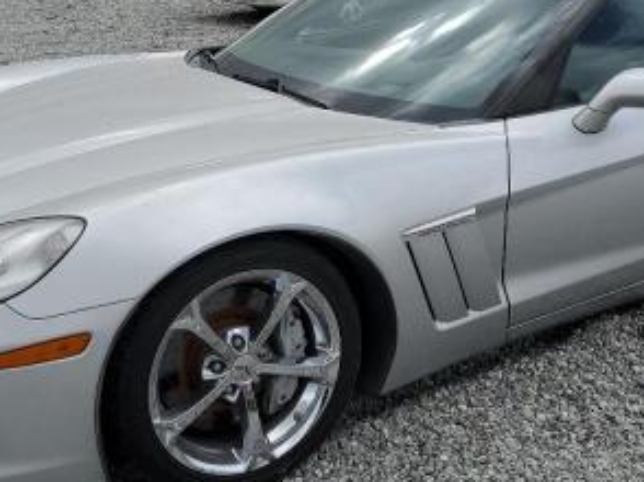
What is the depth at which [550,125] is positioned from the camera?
3.18 meters

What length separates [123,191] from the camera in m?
2.64

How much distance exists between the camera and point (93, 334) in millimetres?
2465

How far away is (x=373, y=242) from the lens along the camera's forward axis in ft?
9.22

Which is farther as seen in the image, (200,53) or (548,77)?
(200,53)

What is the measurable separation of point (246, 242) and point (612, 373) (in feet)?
4.54

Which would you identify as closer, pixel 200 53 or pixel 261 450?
pixel 261 450

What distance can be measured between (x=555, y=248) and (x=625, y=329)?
690 mm

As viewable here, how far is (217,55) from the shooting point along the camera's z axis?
3.96 meters

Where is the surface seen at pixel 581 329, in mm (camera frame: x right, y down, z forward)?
(855, 292, 3748)

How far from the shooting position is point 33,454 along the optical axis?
2507 mm

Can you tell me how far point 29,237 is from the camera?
255cm

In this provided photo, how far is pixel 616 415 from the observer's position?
3219 mm

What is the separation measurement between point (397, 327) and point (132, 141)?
832 mm

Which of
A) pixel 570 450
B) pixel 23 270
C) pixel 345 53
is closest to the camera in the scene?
pixel 23 270

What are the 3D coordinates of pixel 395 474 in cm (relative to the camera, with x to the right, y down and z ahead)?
(19, 60, 295)

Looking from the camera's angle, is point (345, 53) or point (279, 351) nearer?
point (279, 351)

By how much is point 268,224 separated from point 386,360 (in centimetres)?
55

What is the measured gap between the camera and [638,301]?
3.76m

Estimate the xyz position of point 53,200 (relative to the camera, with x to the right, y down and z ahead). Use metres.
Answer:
(-0.61, -0.09, 2.65)

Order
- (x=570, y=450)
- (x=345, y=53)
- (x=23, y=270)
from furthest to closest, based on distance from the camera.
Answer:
1. (x=345, y=53)
2. (x=570, y=450)
3. (x=23, y=270)

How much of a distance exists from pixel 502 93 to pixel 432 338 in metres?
0.73

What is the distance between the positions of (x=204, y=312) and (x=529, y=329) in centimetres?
104
